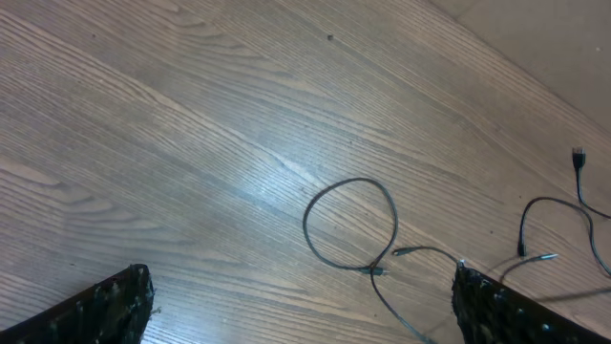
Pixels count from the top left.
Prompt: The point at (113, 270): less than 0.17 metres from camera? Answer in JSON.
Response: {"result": false}

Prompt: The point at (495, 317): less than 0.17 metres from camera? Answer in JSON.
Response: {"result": true}

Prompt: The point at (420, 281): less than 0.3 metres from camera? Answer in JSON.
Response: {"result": false}

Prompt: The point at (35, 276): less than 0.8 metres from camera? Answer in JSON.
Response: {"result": true}

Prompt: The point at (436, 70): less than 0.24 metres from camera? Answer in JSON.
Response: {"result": false}

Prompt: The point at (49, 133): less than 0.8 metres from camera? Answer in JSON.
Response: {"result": true}

